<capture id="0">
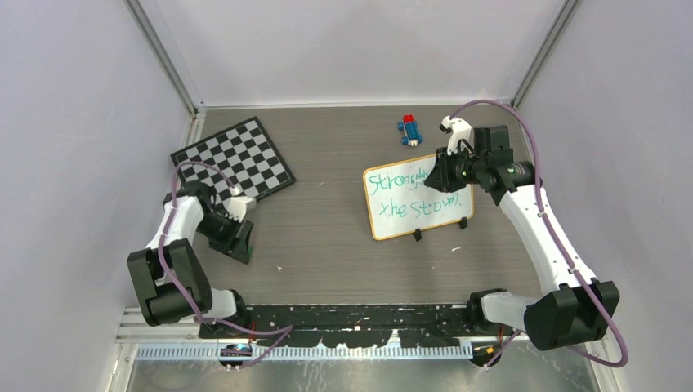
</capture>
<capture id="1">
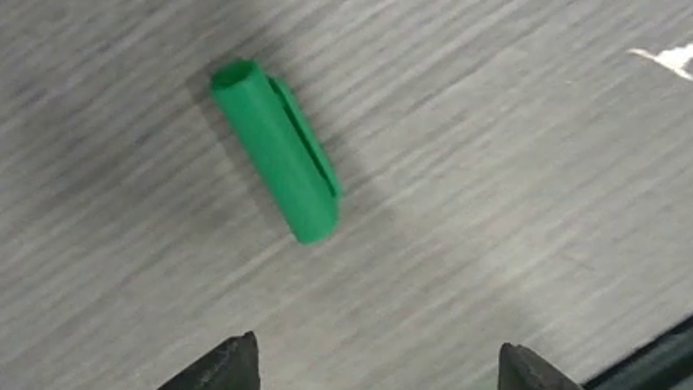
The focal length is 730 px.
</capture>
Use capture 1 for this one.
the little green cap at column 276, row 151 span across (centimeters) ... 1.5
